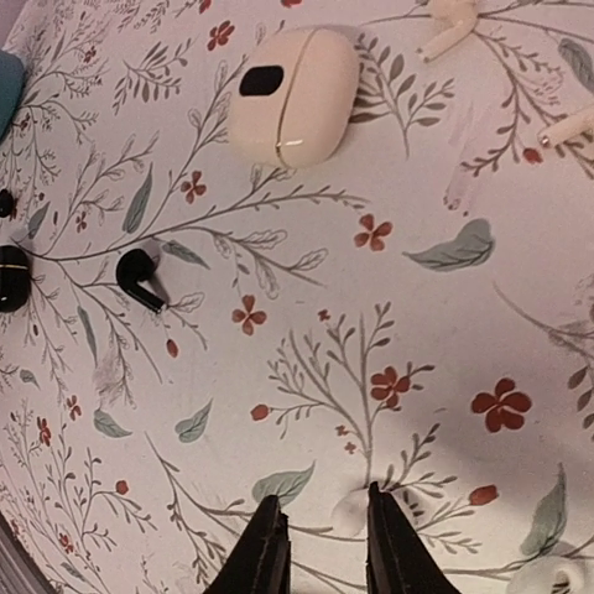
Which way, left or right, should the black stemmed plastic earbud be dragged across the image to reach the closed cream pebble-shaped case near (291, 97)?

right

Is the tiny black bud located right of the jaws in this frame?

No

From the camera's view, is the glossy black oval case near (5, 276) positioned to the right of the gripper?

No

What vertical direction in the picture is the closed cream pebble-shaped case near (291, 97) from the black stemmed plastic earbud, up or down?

up

